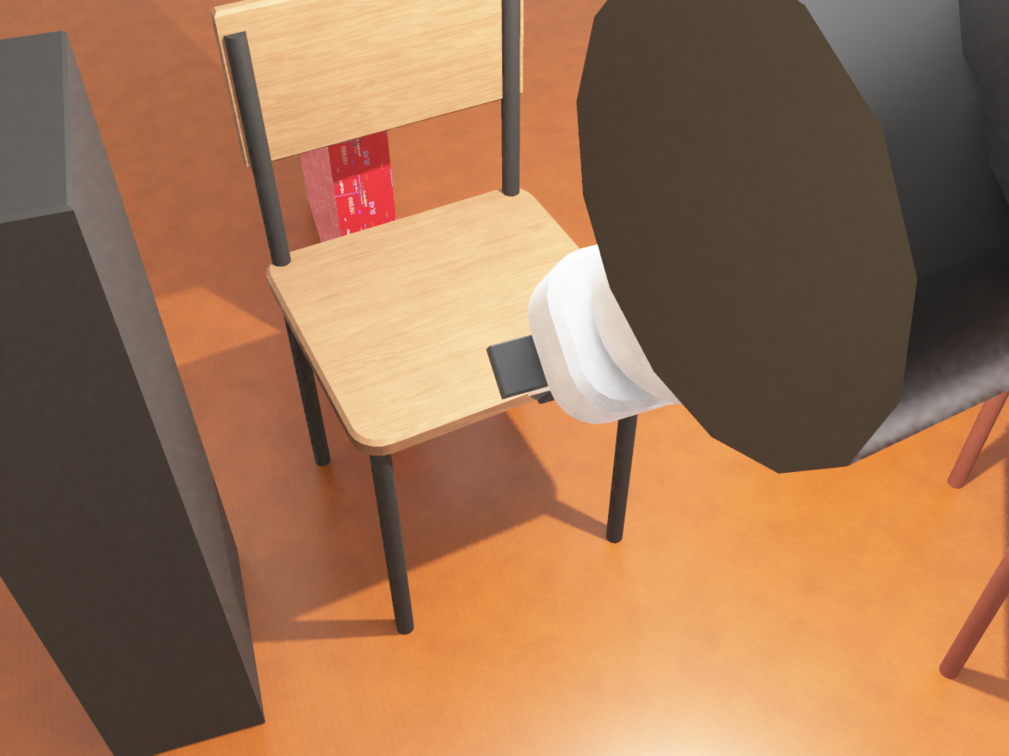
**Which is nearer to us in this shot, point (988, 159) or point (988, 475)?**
point (988, 159)

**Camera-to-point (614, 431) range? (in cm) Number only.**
190.8

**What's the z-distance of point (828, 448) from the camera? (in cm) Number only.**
17.8

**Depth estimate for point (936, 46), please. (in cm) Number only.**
14.8

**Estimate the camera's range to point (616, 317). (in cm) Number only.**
28.7

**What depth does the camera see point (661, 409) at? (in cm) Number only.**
194.5

